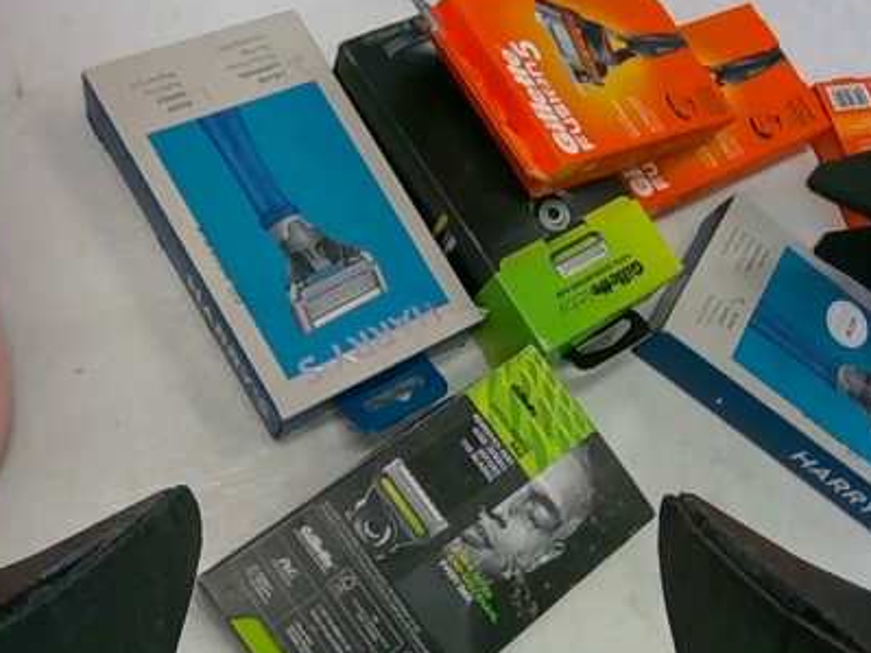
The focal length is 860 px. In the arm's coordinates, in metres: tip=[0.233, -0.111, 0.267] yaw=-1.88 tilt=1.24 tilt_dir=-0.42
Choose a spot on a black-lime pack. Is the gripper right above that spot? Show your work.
Black-lime pack: pixel (394, 584)
Going straight down, the gripper lands at: (283, 613)
Offset right in the image ≈ 0.043 m
Offset up in the image ≈ 0.014 m
Image right, in the arm's axes = (cos(yaw), sin(yaw)) = (cos(-1.88), sin(-1.88)) = (-0.304, -0.953)
Image up, in the arm's axes = (-sin(yaw), cos(yaw)) = (0.953, -0.304)
Move = offset right * image right + offset up * image up = 0.043 * (-0.304, -0.953) + 0.014 * (0.953, -0.304) = (0.000, -0.045) m
New position = tip + move = (0.233, -0.111) + (0.000, -0.045) = (0.233, -0.156) m
Length of the move = sqrt(0.000^2 + (-0.045)^2) = 0.045 m
Lined up (within 0.02 m)? 0.045 >= 0.02, so no
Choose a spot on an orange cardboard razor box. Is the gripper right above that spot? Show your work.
Orange cardboard razor box: pixel (583, 79)
Going straight down, the gripper lands at: (283, 613)
Offset right in the image ≈ 0.119 m
Offset up in the image ≈ 0.258 m
Image right, in the arm's axes = (cos(yaw), sin(yaw)) = (cos(-1.88), sin(-1.88)) = (-0.304, -0.953)
Image up, in the arm's axes = (-sin(yaw), cos(yaw)) = (0.953, -0.304)
Move = offset right * image right + offset up * image up = 0.119 * (-0.304, -0.953) + 0.258 * (0.953, -0.304) = (0.210, -0.192) m
New position = tip + move = (0.233, -0.111) + (0.210, -0.192) = (0.443, -0.303) m
Length of the move = sqrt(0.210^2 + (-0.192)^2) = 0.285 m
Lined up (within 0.02 m)? 0.285 >= 0.02, so no
